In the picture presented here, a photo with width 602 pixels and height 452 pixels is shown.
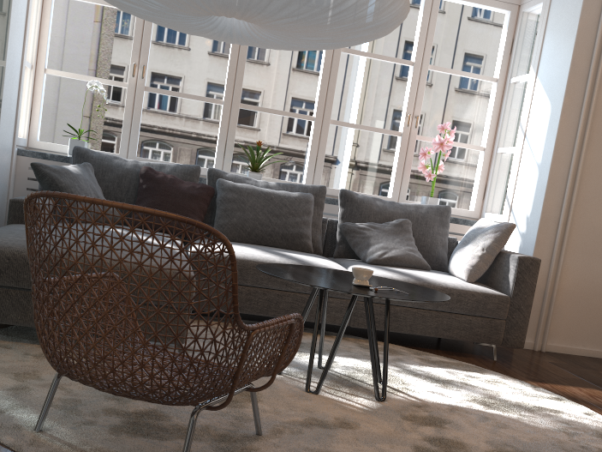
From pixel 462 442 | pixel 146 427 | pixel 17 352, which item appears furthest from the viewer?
pixel 17 352

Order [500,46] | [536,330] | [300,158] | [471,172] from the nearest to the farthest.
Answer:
1. [536,330]
2. [500,46]
3. [471,172]
4. [300,158]

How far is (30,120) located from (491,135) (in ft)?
11.3

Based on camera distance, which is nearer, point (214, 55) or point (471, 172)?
point (471, 172)

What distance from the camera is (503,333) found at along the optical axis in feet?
14.8

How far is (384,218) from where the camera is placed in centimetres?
519

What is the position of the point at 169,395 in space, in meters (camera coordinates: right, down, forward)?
(-0.35, 0.44, 1.95)

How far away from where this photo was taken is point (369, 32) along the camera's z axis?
3.23 m

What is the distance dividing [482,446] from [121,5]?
2305mm

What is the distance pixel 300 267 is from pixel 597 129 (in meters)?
2.70

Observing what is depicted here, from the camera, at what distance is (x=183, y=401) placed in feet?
6.49

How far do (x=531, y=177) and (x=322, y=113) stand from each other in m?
1.59

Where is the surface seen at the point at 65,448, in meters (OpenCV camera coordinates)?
(-0.66, 0.62, 2.07)

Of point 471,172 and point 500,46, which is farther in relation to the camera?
point 471,172

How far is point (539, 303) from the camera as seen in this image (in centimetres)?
516

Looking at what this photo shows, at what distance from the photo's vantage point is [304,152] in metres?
59.0

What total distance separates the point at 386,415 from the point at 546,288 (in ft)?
8.59

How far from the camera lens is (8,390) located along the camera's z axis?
2496mm

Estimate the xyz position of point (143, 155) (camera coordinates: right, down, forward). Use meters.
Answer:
(-12.49, -5.51, 60.73)

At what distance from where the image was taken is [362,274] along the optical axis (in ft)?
10.2

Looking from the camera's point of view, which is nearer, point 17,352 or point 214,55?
point 17,352

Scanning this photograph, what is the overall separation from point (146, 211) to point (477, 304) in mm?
2997

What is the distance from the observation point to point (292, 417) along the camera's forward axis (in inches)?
106
